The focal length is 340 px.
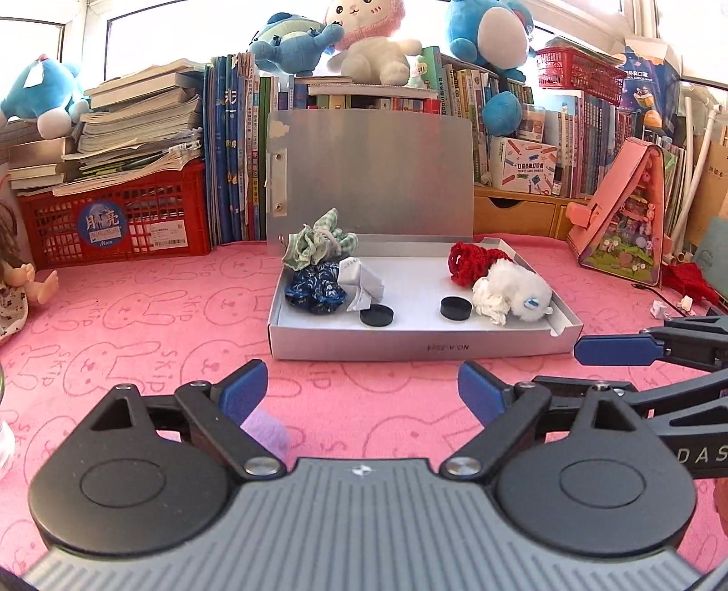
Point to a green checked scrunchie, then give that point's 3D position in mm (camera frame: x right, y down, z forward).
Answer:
(318, 238), at (-46, -48, 343)

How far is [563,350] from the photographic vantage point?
0.948 feet

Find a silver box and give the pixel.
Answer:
[409,350]

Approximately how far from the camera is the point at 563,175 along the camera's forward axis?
21.36 inches

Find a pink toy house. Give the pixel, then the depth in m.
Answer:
[623,217], 0.436 m

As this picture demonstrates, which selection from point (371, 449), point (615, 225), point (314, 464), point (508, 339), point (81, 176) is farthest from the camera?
point (615, 225)

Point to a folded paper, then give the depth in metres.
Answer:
[361, 284], 0.336 metres

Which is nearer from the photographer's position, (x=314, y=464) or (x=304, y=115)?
(x=314, y=464)

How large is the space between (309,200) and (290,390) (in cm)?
29.8

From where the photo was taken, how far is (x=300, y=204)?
46.4 cm

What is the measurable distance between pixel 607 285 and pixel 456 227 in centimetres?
26.7

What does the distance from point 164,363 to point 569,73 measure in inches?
31.27

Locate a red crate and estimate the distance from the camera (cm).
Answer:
(113, 217), 41.1 cm

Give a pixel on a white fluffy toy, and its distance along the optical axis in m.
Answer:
[514,293], 0.316 m

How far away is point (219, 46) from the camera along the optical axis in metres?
0.516

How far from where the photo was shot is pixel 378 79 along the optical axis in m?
0.471

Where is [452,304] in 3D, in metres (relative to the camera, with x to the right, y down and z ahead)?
(0.092, 0.019, 0.347)

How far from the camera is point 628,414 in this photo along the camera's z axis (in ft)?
0.216

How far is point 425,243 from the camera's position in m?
0.464

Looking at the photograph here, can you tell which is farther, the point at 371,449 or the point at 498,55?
the point at 498,55

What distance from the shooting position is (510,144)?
50.1cm

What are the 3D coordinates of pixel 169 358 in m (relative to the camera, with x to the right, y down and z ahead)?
(-0.172, 0.064, 0.262)

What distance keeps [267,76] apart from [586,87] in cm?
61.0
